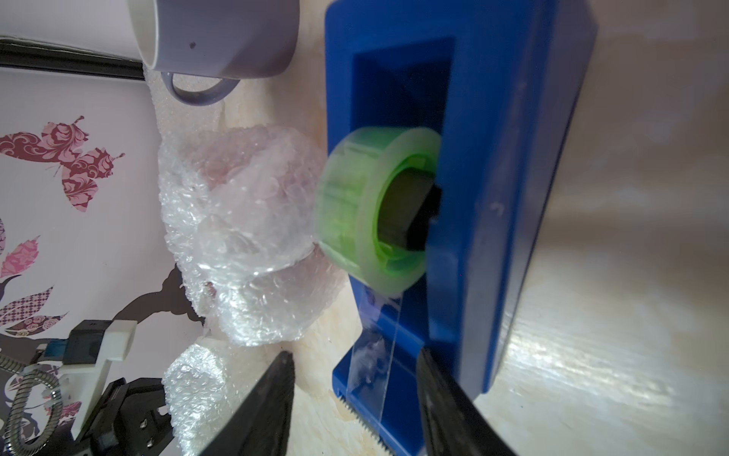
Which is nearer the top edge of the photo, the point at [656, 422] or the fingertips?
the fingertips
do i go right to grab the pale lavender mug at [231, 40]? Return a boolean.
false
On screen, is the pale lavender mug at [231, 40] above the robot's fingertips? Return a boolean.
true
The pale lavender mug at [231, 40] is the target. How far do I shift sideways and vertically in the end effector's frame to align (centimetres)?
left: 7.9, up: 11.0
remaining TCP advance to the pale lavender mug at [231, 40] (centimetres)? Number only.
12.4
